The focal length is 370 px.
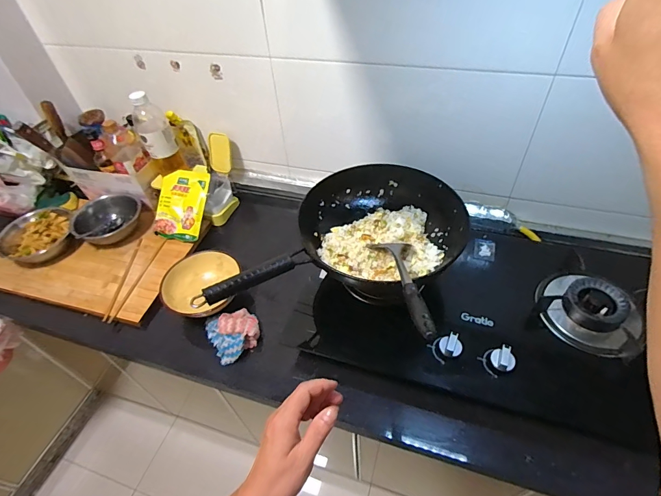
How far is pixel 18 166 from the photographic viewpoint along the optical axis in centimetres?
99.8

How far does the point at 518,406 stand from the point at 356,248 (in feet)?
1.310

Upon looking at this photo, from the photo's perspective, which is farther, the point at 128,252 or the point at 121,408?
the point at 121,408

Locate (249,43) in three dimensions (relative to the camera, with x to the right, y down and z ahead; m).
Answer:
(-0.330, -0.834, 1.509)

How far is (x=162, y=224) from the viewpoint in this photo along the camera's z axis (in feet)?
3.169

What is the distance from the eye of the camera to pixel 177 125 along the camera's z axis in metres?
0.995

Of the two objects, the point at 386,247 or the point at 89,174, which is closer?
the point at 386,247

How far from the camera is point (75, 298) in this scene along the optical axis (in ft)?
2.810

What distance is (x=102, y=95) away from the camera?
1.027m

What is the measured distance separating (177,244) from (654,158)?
0.945 m

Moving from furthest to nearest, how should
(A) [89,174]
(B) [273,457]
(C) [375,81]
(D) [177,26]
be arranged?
(D) [177,26]
(A) [89,174]
(C) [375,81]
(B) [273,457]

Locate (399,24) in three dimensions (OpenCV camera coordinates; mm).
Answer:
(142, -464, 767)

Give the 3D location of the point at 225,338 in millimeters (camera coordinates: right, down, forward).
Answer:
(-219, 189, 772)

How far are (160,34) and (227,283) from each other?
1.127m

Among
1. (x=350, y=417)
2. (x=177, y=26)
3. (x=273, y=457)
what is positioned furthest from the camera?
(x=177, y=26)

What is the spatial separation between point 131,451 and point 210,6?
5.396 ft

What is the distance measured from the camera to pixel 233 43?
4.858 feet

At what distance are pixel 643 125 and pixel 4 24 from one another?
1250 mm

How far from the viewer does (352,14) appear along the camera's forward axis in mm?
755

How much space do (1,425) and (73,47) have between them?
1138 millimetres

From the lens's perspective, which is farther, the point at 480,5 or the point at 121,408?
the point at 121,408

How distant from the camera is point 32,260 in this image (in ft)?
2.980

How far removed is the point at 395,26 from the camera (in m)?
0.771
